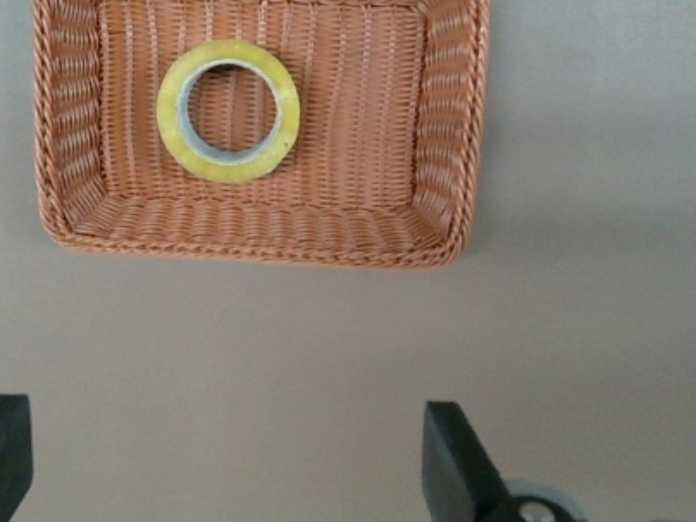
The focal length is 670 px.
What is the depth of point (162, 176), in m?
0.584
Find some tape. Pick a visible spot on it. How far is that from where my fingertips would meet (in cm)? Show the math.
Where the fingertips would meet: pixel (228, 437), depth ≈ 16.4 cm
Tape: pixel (214, 164), depth ≈ 53.7 cm
Forward = object depth - fingertip depth = 53.7 - 16.4 = 37.3 cm
Right of the fingertips ≈ -3.5 cm
Down from the fingertips ≈ -7.9 cm
Total distance = √(forward² + right² + down²) = √(37.3² + (-3.5)² + (-7.9)²) = 38.3 cm
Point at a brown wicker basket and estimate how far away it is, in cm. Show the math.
Position in the image: (378, 30)
Opposite edges: (36, 90), (482, 112)
Size in pixels = √((482 - 36)² + (112 - 90)²) = 447 px
Actual size ≈ 34.3 cm
Distance = focal length × actual size / size in pixels = 670 × 34.3 / 447 = 51.4 cm
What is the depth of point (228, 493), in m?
0.634
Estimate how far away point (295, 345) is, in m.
0.609
